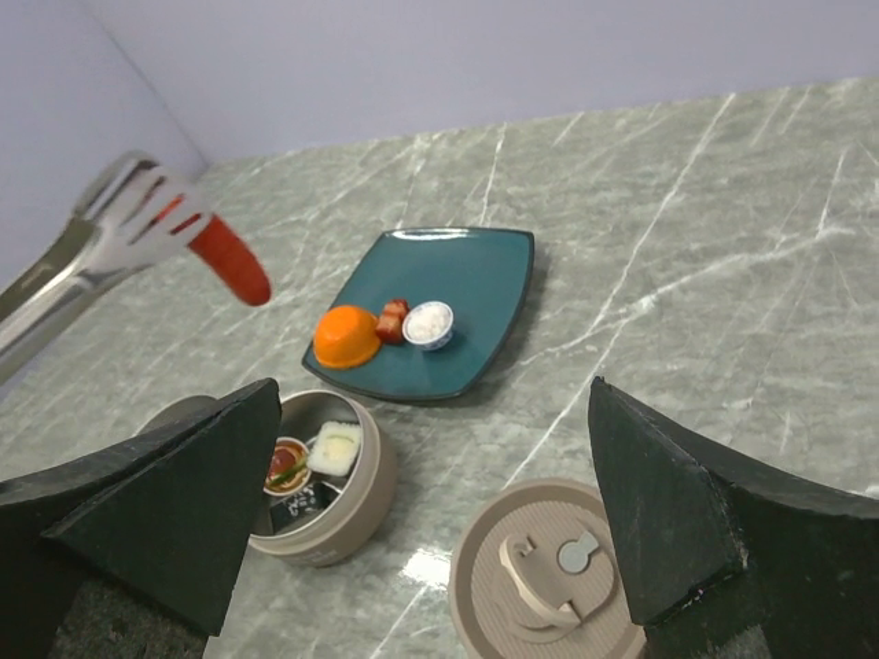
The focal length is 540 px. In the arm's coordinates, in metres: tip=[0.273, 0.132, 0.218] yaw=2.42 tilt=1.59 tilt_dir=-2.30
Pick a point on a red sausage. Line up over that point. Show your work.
Red sausage: at (231, 264)
Where the gripper would land: (581, 587)
Offset right in the picture ≈ -0.170 m
Offset up in the picture ≈ 0.173 m
Picture right, in the arm's axes = (cos(yaw), sin(yaw)) = (cos(2.42), sin(2.42)) = (-0.751, 0.661)
Picture up, in the arm's axes = (-sin(yaw), cos(yaw)) = (-0.661, -0.751)
Move = offset right * picture right + offset up * picture up = -0.170 * (-0.751, 0.661) + 0.173 * (-0.661, -0.751) = (0.013, -0.242) m
Target = tip + move = (0.273, 0.132) + (0.013, -0.242) = (0.286, -0.110) m
Length of the move = sqrt(0.013^2 + (-0.242)^2) = 0.242 m
Lined up before moving (within 0.02 m)? 0.242 >= 0.02, so no
